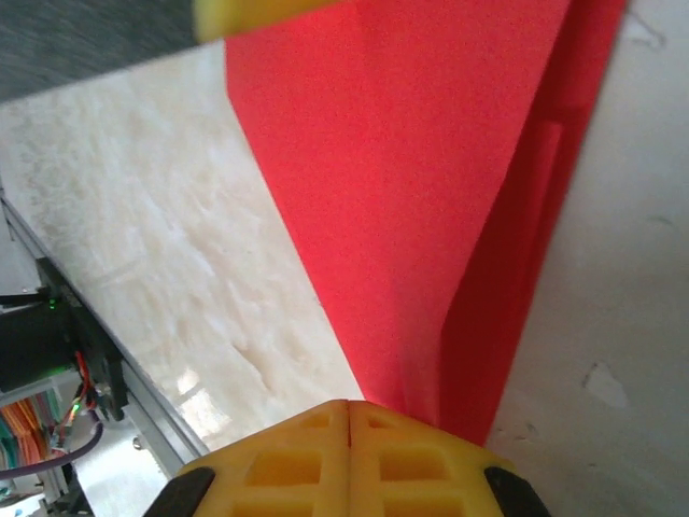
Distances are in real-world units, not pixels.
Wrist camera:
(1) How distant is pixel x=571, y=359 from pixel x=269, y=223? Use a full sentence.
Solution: The direct distance between pixel x=269, y=223 and pixel x=571, y=359 works out to 8.6 centimeters.
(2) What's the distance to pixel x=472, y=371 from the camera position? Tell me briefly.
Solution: The distance from the camera to pixel x=472, y=371 is 8.4 centimeters.
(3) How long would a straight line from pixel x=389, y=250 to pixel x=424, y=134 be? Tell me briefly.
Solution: The straight-line distance between pixel x=389, y=250 and pixel x=424, y=134 is 2.6 centimeters.
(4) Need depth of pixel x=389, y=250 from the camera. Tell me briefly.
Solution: From the lens, pixel x=389, y=250 is about 9.3 centimeters away.
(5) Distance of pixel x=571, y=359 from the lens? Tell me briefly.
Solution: The picture puts pixel x=571, y=359 at a depth of 7.1 centimeters.
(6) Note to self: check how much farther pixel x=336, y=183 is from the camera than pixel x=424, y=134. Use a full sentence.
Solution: With pixel x=424, y=134 set to zero depth, pixel x=336, y=183 sits at 2.1 centimeters.
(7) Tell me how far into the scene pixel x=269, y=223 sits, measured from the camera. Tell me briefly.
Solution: From the lens, pixel x=269, y=223 is about 12.5 centimeters away.
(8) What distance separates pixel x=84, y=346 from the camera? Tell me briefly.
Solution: By my estimate, pixel x=84, y=346 is 34.4 centimeters from the camera.
